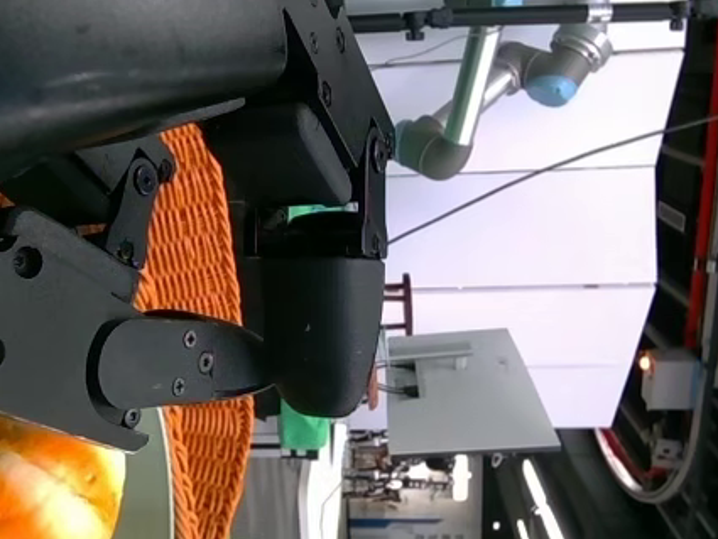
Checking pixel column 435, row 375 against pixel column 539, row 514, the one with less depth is pixel column 435, row 375.
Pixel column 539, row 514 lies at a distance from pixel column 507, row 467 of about 1.9 ft.
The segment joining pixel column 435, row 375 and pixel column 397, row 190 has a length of 2.1 ft.
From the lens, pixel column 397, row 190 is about 6.7 ft away.
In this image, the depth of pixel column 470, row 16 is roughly 2.8 ft.
